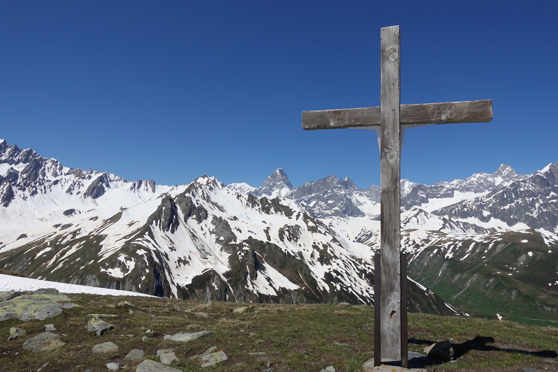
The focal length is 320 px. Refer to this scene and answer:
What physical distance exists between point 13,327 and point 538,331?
29.4 m

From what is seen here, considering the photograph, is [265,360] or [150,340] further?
[150,340]

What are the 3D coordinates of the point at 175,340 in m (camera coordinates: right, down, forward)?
(-5.04, 7.51, 15.48)

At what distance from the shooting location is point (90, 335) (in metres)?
16.8

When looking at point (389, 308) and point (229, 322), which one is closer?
point (389, 308)

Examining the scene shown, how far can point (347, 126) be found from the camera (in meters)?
10.0

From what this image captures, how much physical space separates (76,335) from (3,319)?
5932 mm

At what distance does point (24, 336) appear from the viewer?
53.7 ft

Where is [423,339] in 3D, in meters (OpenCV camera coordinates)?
(6.57, 7.00, 14.52)

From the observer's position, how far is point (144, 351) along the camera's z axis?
14070 mm

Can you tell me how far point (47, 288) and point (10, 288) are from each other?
9686 millimetres

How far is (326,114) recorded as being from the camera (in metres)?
10.1

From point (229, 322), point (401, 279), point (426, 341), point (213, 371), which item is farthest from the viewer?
point (229, 322)

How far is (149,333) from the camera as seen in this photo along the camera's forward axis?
16.9m

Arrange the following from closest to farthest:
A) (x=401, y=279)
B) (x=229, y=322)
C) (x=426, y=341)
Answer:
(x=401, y=279) → (x=426, y=341) → (x=229, y=322)

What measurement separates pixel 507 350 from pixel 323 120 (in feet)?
38.6

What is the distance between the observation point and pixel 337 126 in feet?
33.0

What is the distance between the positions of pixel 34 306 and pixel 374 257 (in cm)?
2295

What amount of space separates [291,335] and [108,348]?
8.35 m

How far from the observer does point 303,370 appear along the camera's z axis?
1078cm

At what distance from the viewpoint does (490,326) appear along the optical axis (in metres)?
18.5

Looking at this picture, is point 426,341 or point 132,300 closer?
point 426,341

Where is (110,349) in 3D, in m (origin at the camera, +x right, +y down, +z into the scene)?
(-7.55, 7.35, 14.33)
